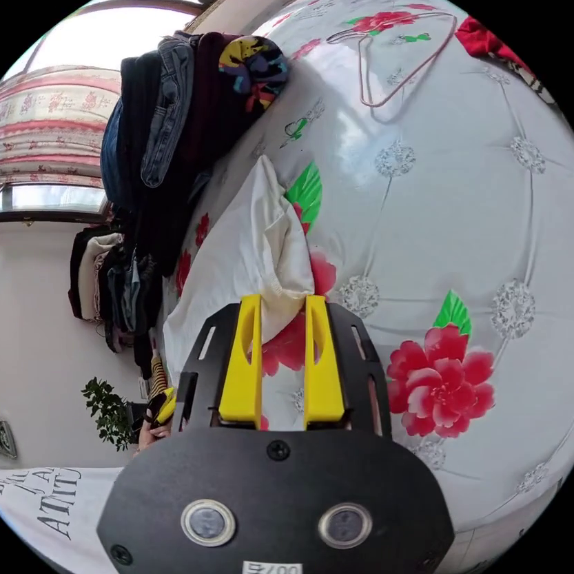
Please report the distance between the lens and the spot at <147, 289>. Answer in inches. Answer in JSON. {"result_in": 21.9}
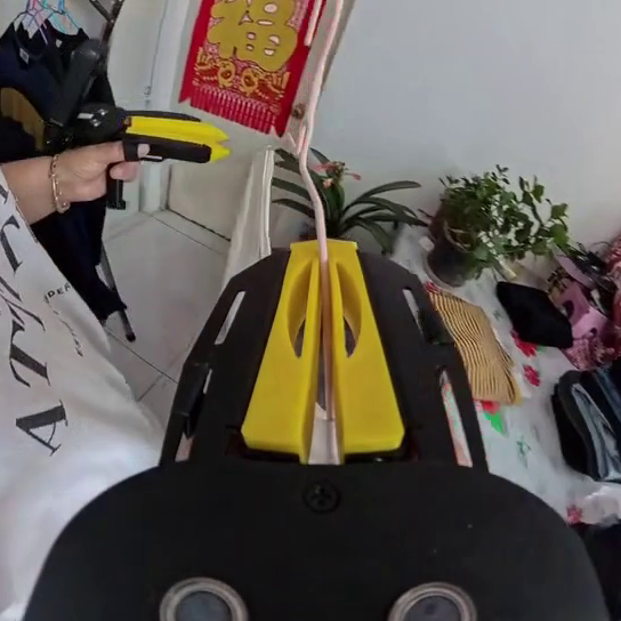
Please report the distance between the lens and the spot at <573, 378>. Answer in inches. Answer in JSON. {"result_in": 25.2}
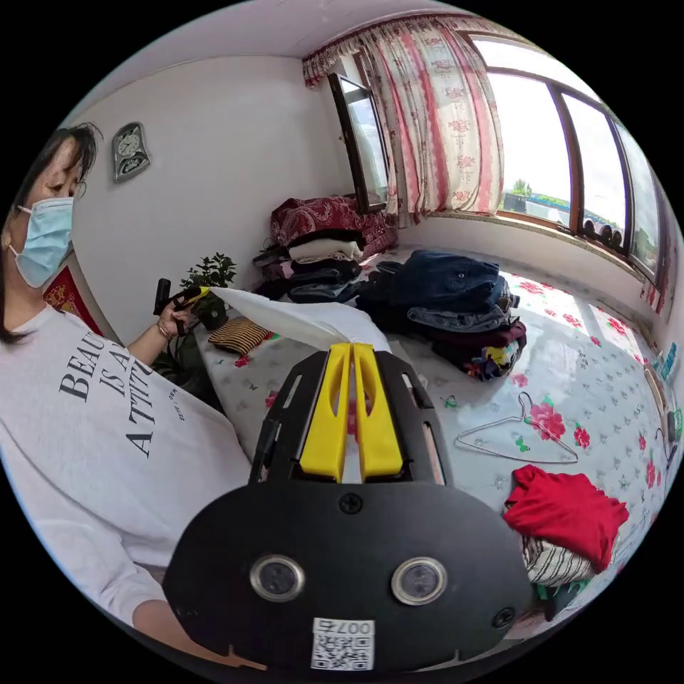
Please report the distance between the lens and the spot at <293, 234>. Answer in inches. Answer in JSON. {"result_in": 44.7}
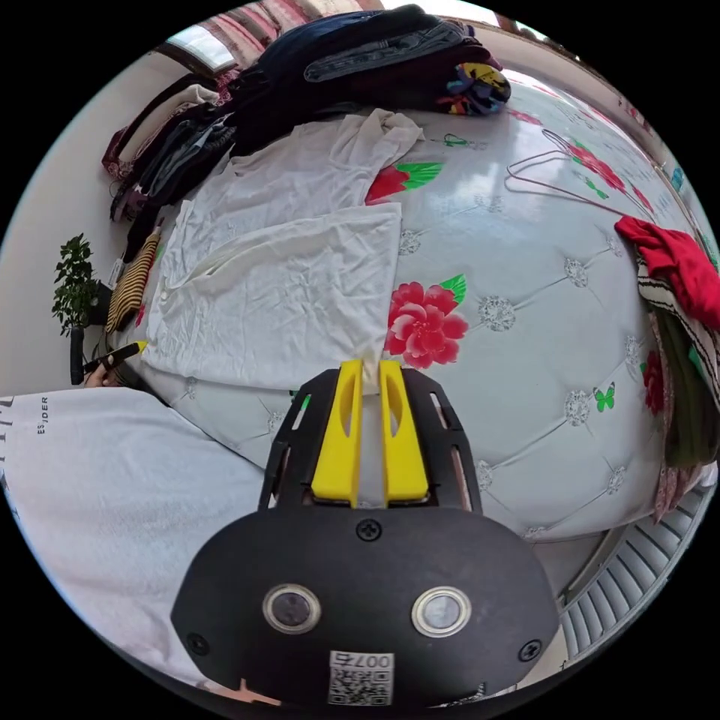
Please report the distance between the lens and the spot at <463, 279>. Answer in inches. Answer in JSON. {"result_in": 5.7}
